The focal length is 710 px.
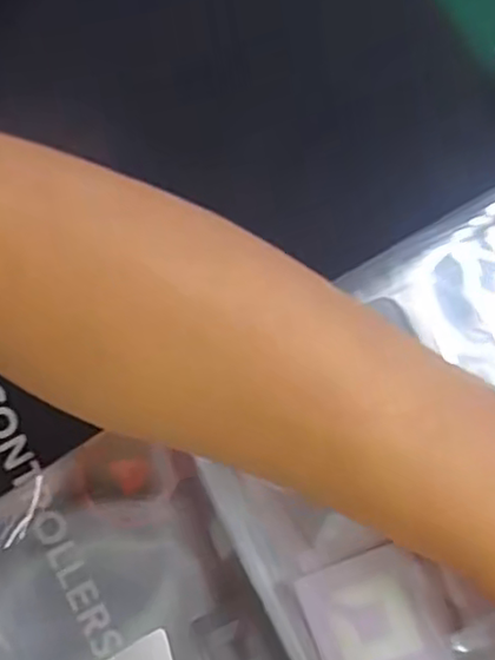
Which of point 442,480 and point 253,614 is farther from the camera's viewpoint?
point 253,614

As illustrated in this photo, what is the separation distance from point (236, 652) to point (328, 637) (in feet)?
0.300

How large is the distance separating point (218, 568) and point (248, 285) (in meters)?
0.143

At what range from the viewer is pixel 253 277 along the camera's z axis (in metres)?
0.206

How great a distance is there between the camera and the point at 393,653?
0.201 m

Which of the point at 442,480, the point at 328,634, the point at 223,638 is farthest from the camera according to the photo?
the point at 223,638

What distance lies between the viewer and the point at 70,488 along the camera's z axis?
1.014 ft

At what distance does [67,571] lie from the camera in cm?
29.9

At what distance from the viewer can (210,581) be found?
0.951ft

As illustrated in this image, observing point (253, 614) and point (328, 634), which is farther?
point (253, 614)

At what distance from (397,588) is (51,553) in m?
0.162

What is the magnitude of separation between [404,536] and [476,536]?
2.1cm

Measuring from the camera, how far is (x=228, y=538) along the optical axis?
0.288 metres

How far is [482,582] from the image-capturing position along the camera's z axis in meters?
0.174

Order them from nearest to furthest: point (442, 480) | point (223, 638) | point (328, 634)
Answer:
point (442, 480) < point (328, 634) < point (223, 638)

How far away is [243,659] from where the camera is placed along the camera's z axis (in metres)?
0.283

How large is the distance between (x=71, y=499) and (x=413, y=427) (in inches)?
7.21

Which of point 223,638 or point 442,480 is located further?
point 223,638

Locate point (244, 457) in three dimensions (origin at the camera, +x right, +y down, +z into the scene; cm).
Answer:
(-0.1, 3.9, 21.3)

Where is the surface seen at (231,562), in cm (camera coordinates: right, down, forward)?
(-0.7, 9.8, 28.9)

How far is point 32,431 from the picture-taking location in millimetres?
323

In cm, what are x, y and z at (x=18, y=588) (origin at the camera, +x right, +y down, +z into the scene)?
(-14.0, 15.9, 42.6)

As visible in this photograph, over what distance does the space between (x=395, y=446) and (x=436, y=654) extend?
0.072 m
